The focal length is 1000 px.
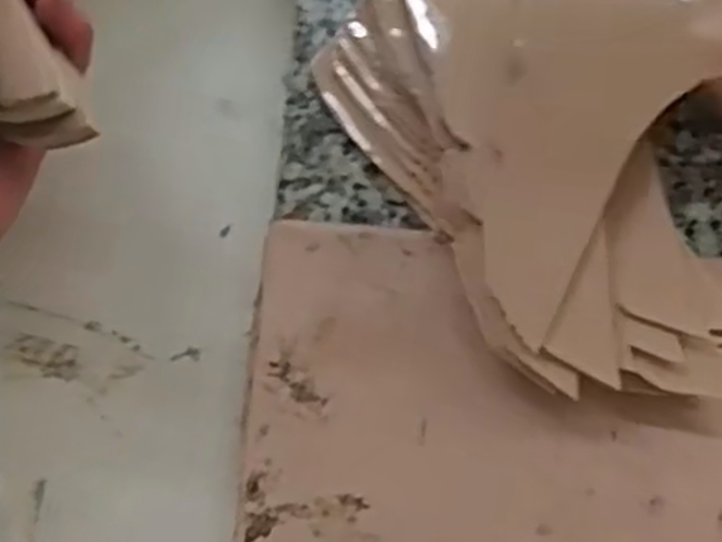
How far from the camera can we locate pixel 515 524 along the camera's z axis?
357mm

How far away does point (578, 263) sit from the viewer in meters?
0.347

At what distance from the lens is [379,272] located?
0.373 metres

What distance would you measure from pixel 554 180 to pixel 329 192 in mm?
87

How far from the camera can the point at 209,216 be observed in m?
0.405

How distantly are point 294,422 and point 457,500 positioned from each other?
6.3 cm

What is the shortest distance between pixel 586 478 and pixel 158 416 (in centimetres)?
16.2

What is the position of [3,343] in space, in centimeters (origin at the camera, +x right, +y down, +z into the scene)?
(-13.7, 2.7, 39.0)

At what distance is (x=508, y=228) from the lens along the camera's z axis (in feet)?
1.138

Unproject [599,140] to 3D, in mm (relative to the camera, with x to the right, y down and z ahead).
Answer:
(84, -47, 351)

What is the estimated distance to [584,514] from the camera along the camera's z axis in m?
0.357

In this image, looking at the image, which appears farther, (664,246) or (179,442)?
(179,442)

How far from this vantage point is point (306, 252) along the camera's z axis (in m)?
0.378

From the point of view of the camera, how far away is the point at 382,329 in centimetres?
36.7

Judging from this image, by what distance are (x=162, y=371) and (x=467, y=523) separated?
13.1cm

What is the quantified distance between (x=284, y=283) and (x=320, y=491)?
75mm

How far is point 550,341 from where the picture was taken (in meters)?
0.344

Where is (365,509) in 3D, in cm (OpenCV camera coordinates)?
(0.2, 8.2, 35.8)

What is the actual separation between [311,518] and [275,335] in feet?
0.214
